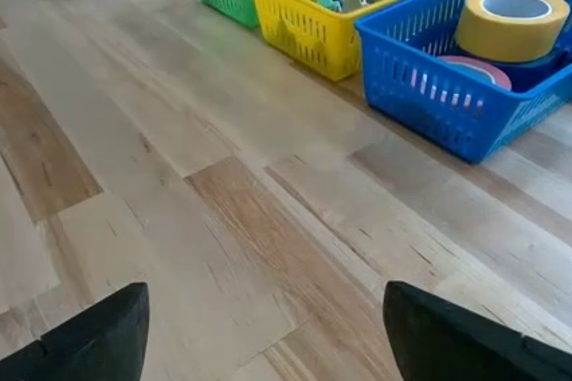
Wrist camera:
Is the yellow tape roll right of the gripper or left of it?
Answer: right
